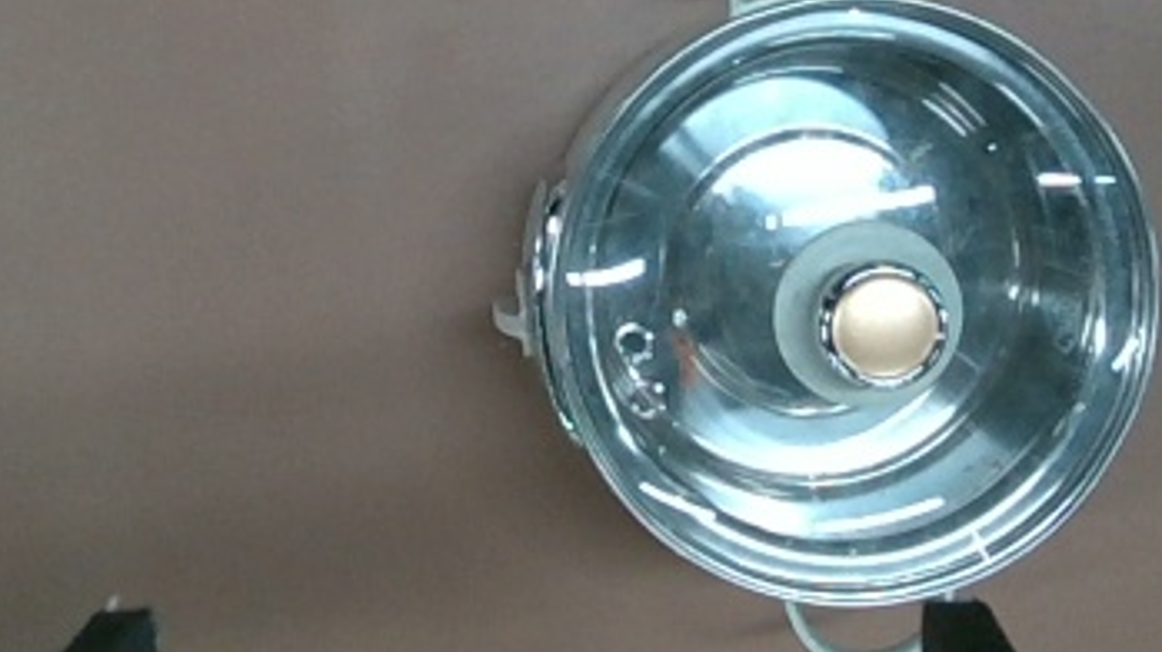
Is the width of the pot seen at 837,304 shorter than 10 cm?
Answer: no
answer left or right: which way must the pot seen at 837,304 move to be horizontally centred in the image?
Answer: left
